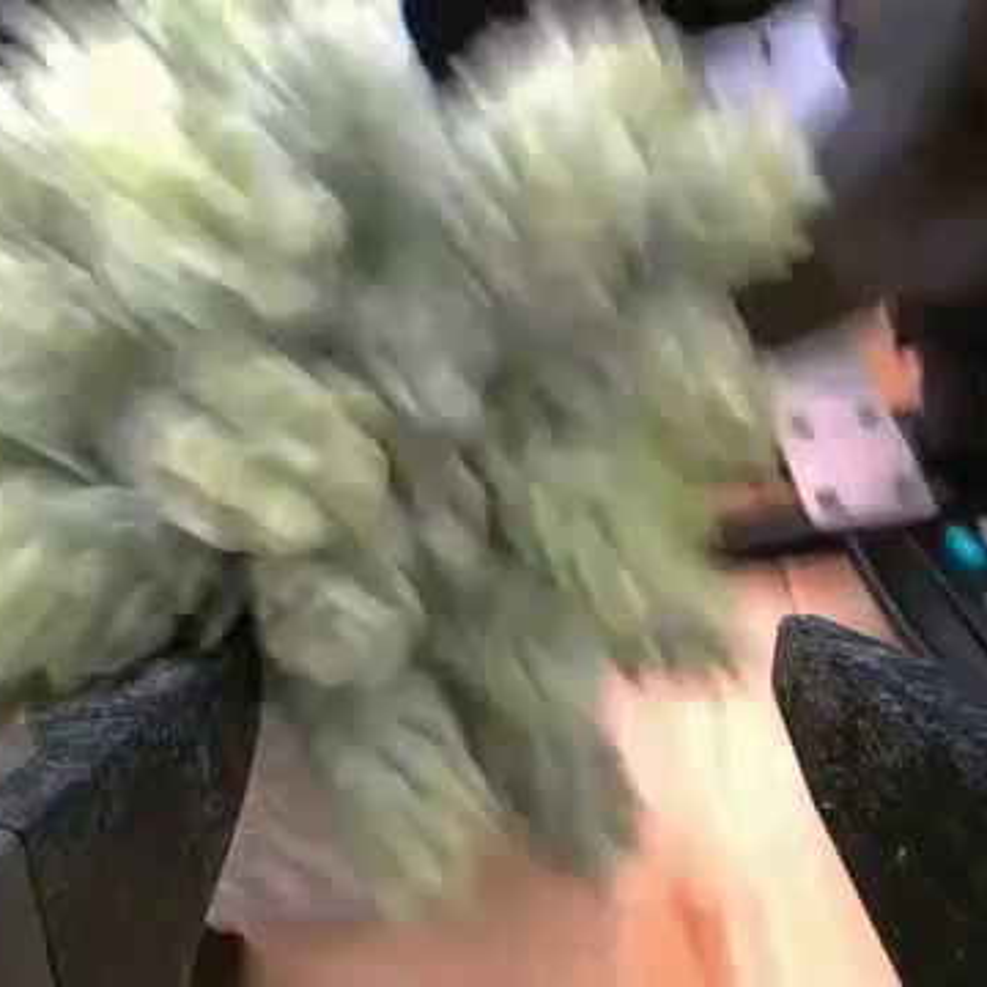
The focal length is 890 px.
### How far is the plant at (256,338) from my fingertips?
Around 5.0 cm, I'd say.

